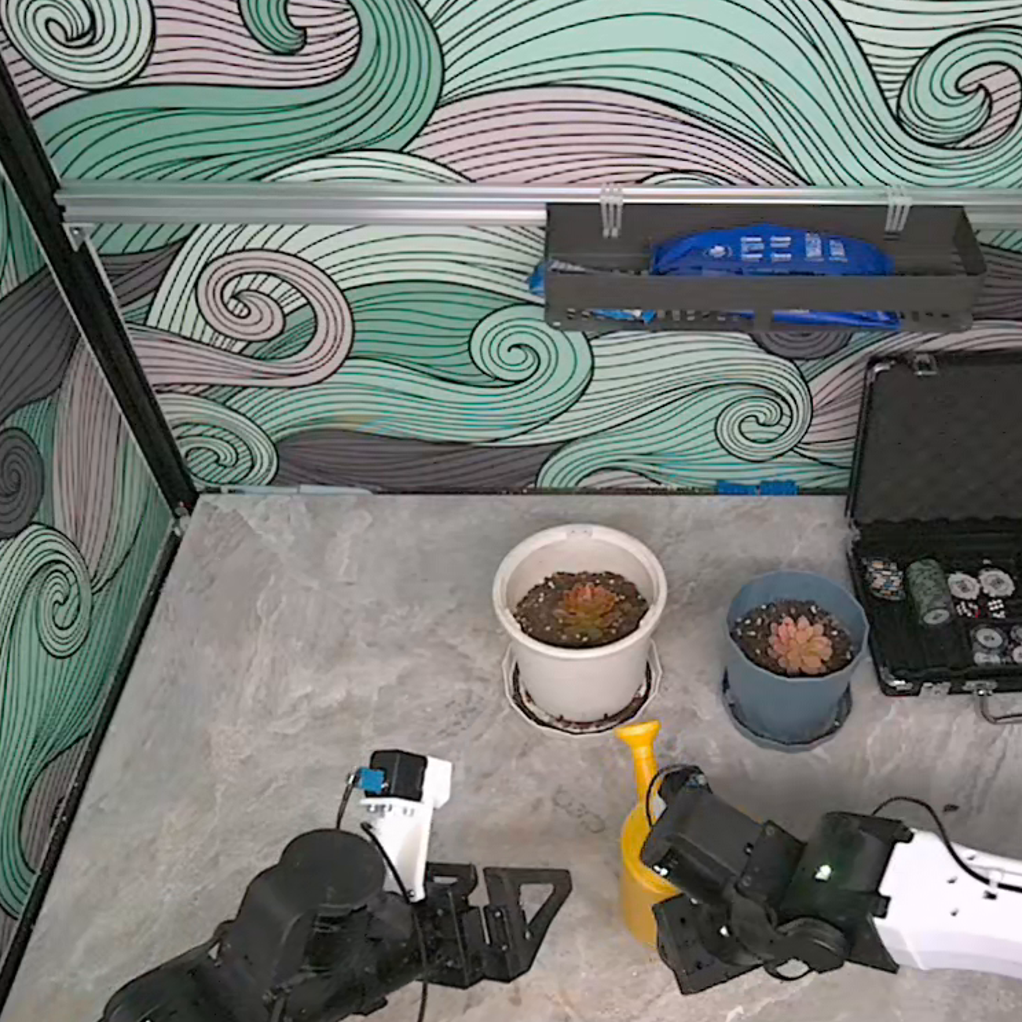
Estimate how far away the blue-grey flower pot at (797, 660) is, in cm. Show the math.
Physical size ≈ 17.5 cm
Edges: (797, 572), (797, 747)
Size in the image = 747 - 572 = 175 px
Focal length ≈ 1000 px
Depth = focal length * physical size / size in the image = 1000 * 17.5 / 175 = 100.0 cm
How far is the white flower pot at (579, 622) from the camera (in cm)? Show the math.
Physical size ≈ 19.5 cm
Edges: (579, 526), (579, 718)
Size in the image = 718 - 526 = 192 px
Depth = focal length * physical size / size in the image = 1000 * 19.5 / 192 = 101.6 cm
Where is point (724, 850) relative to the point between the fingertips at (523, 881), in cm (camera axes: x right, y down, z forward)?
13.2, -5.1, -10.7
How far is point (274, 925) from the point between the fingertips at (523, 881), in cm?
23.6
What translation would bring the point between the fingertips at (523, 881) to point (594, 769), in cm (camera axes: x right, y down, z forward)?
4.3, -2.4, 28.2
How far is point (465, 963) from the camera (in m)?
0.608
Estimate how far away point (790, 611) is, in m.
1.010
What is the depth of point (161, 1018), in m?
0.507
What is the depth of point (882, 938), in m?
0.549
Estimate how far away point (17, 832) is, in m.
0.942
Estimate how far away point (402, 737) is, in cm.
101.7
